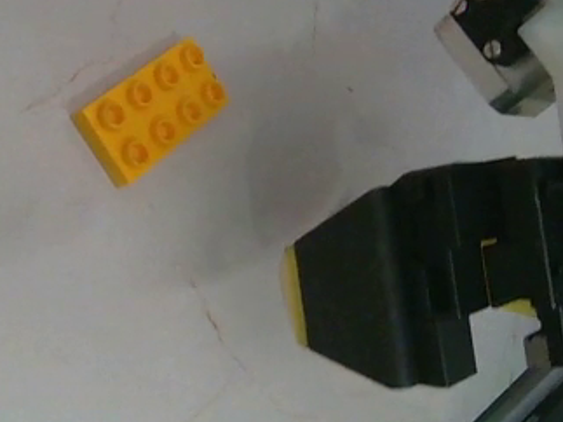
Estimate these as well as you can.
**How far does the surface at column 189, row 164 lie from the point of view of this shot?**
Approx. 0.275 meters.

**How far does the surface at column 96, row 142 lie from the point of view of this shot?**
Approx. 0.238 meters.

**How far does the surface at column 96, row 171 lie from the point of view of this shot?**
Approx. 0.243 meters.

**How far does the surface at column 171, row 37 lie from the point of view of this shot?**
Approx. 0.279 meters.

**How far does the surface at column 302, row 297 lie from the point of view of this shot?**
Approx. 0.229 meters.

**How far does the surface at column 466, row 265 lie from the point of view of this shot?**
Approx. 0.204 meters.

